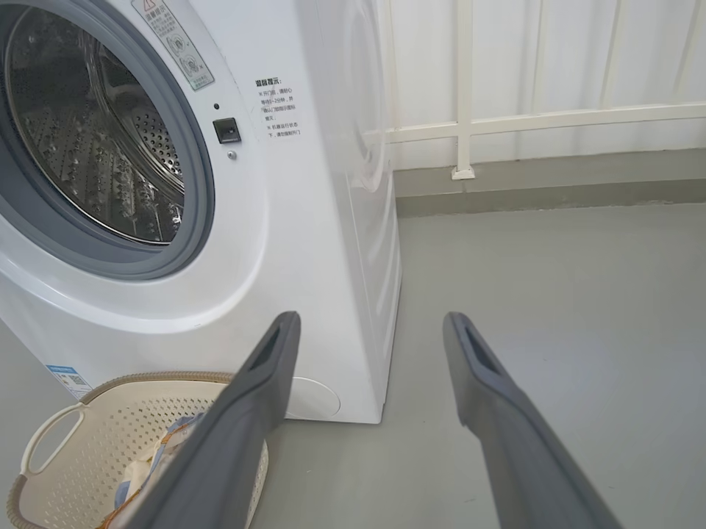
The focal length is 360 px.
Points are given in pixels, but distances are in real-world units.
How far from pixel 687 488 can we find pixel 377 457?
371 mm

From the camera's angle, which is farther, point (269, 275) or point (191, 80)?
point (269, 275)

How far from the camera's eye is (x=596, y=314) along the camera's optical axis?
652 millimetres

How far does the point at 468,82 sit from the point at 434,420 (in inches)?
32.91

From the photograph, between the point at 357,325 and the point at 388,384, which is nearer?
the point at 357,325

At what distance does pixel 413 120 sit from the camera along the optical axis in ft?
3.460

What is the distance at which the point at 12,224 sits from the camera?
44.4cm

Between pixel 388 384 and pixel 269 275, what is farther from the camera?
pixel 388 384

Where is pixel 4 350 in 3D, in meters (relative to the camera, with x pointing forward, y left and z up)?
(0.882, 0.858, -0.211)

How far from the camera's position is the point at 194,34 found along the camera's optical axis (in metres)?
0.287

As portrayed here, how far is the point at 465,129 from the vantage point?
3.291 feet

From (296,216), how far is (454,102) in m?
0.844

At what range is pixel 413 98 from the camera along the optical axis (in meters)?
1.024

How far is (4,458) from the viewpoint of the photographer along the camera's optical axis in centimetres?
61.0

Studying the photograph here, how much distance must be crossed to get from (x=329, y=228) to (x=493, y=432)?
28.7 centimetres

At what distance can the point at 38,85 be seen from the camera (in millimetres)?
476

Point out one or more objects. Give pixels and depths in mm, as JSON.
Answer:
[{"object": "cream basket", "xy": [73, 455], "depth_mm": 485}, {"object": "white washing machine", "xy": [302, 242], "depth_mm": 362}]

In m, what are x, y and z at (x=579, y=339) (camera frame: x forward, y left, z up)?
(0.610, -0.383, -0.128)
